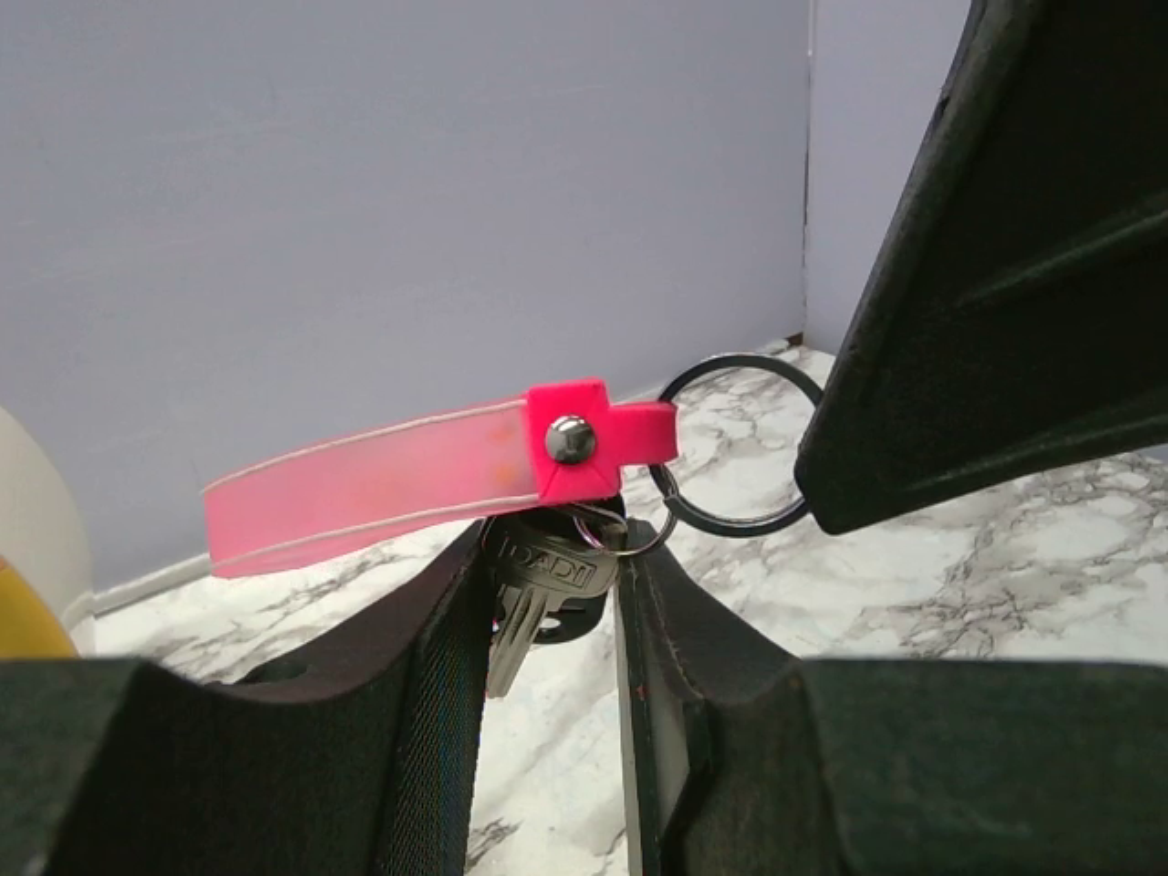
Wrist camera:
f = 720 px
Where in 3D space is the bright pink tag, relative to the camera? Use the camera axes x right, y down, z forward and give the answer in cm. [-4.5, 0.9, 12.0]
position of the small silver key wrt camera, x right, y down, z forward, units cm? [-0.8, 2.2, 12.9]
